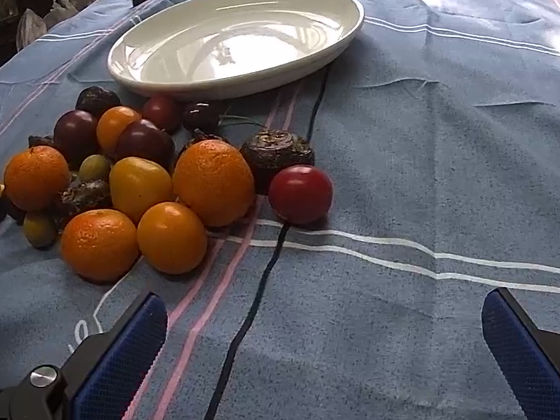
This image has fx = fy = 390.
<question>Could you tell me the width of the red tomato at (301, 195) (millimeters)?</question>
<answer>33</answer>
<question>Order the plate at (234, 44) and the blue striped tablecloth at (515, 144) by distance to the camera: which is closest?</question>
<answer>blue striped tablecloth</answer>
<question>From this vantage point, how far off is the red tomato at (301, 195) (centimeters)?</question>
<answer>19.5</answer>
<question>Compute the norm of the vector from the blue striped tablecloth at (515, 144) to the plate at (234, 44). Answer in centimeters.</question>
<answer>28.4</answer>
